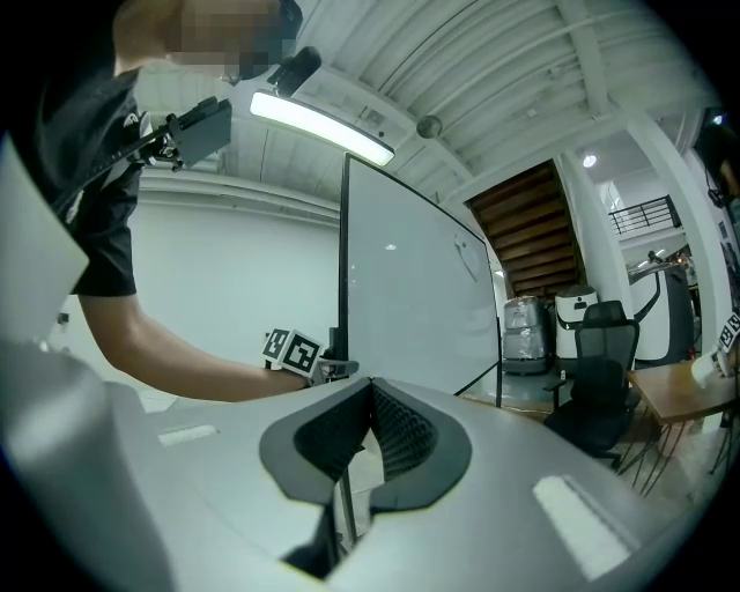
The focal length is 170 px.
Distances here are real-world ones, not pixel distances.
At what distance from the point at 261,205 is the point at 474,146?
251.6 centimetres

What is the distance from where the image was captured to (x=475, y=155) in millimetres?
1411

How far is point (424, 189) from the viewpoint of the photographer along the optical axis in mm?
2039

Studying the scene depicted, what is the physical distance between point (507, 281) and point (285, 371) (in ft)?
10.996

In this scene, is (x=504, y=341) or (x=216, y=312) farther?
(x=504, y=341)

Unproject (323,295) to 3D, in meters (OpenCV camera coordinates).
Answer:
(-0.599, 0.011, 2.140)

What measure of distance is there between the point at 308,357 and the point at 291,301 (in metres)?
1.858

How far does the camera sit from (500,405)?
0.990 meters

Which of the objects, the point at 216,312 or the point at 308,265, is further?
the point at 308,265

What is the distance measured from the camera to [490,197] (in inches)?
69.87

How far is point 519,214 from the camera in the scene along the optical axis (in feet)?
5.932

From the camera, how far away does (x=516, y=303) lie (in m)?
1.911

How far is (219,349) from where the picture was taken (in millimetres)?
1440

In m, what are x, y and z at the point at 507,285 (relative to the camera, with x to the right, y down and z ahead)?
(2.324, -0.163, 2.542)

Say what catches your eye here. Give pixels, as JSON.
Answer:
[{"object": "whiteboard", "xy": [416, 302]}]

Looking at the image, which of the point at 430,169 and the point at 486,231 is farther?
the point at 486,231

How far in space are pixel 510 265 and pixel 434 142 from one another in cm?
214.6

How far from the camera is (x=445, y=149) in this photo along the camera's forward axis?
1.273 m
